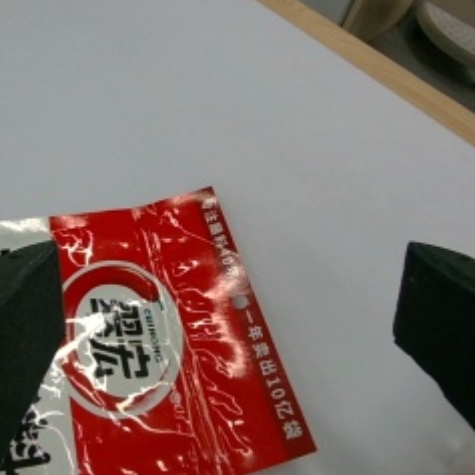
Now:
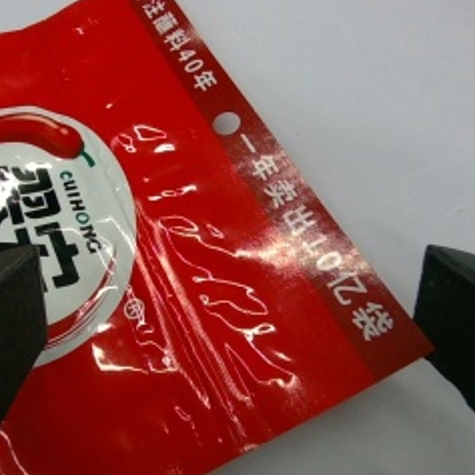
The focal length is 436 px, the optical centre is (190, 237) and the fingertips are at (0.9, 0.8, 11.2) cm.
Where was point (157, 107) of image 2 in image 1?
[203, 281]
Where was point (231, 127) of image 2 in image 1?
[242, 304]
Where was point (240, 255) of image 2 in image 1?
[234, 379]
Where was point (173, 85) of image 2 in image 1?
[214, 269]
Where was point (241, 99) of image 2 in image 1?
[250, 290]
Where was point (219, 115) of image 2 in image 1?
[237, 296]
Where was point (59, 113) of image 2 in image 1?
[147, 271]
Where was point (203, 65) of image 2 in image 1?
[232, 262]
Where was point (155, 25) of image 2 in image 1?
[209, 228]
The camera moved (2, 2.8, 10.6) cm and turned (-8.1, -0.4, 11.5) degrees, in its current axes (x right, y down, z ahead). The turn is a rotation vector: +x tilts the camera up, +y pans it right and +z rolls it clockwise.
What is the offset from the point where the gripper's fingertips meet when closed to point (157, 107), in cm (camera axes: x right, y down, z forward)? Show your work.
Same point in image 1: (203, 281)
Lens distortion: small
Without the rotation = (203, 281) rotated by (8.1, 0.4, -11.5) degrees = (208, 216)
Parallax in y = 216 - 107 = 109 px
Pixels from centre = 216 - 237 = -21 px
Depth = (focal length * move down - pixels from centre * move ahead) / parallax = (436 * 2.8 - (-21) * 10.6) / 109 = (1220.8 - (-222.6)) / 109 = 1443.4 / 109 = 13.2 cm
Right of the camera = (x - centre x) * depth / focal length = (157 - 190) * 13.2 / 436 = -1.0 cm
Down from the camera = (y - centre y) * depth / focal length = (107 - 237) * 13.2 / 436 = -3.9 cm
From the fingertips = (right, down, depth) - fingertips = (-1.0, -3.9, 13.2) - (0.9, 0.8, 11.2) = (-1.9, -4.7, 2.0) cm
Between the fingers? no
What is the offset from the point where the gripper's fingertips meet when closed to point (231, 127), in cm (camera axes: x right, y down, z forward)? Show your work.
Same point in image 1: (242, 304)
Lens distortion: small
Without the rotation = (242, 304) rotated by (8.1, 0.4, -11.5) degrees = (251, 230)
Parallax in y = 230 - 127 = 103 px
Pixels from centre = 230 - 237 = -7 px
Depth = (focal length * move down - pixels from centre * move ahead) / parallax = (436 * 2.8 - (-7) * 10.6) / 103 = (1220.8 - (-74.2)) / 103 = 1295 / 103 = 12.6 cm
Right of the camera = (x - centre x) * depth / focal length = (231 - 190) * 12.6 / 436 = 1.2 cm
Down from the camera = (y - centre y) * depth / focal length = (127 - 237) * 12.6 / 436 = -3.2 cm
From the fingertips = (right, down, depth) - fingertips = (1.2, -3.2, 12.6) - (0.9, 0.8, 11.2) = (0.3, -4.0, 1.4) cm
Between the fingers? no
